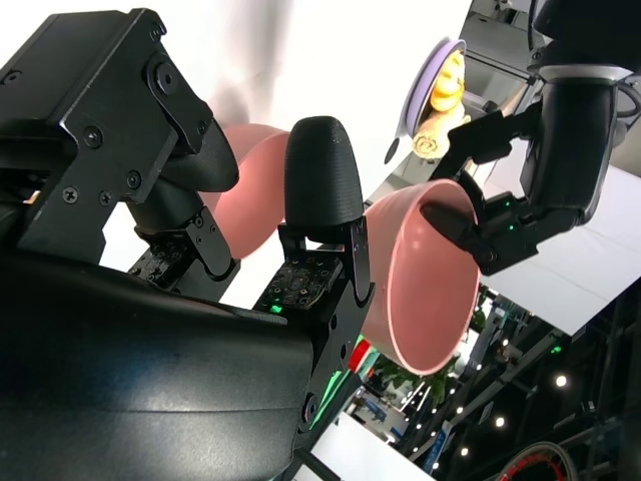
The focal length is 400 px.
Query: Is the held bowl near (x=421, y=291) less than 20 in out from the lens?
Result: yes
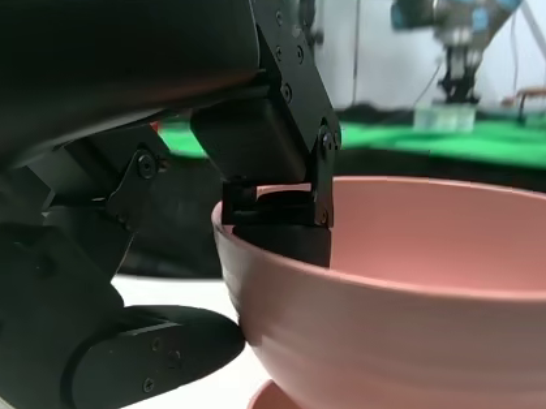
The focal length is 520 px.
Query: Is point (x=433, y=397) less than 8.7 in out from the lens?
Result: yes
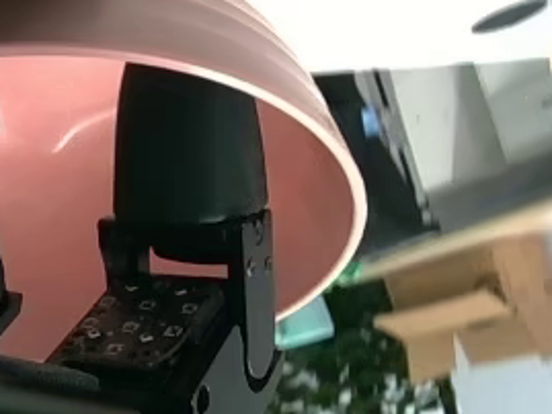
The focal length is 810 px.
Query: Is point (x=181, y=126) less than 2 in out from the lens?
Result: no
